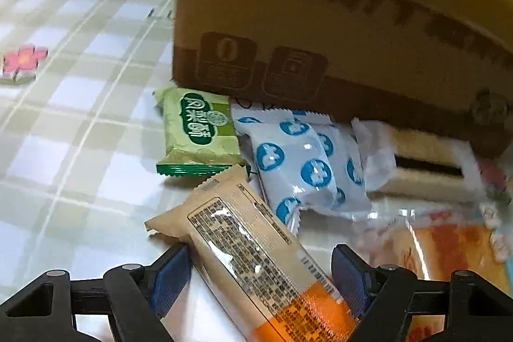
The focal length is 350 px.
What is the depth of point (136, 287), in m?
0.086
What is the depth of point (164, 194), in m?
0.191
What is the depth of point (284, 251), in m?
0.157
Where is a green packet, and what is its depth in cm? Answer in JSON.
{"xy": [198, 129], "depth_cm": 20.8}
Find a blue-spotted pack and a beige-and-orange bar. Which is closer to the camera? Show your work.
Blue-spotted pack: pixel (300, 166), depth ≈ 19.1 cm
Beige-and-orange bar: pixel (254, 255), depth ≈ 15.3 cm
Depths: 15.3 < 19.1
Closer: beige-and-orange bar
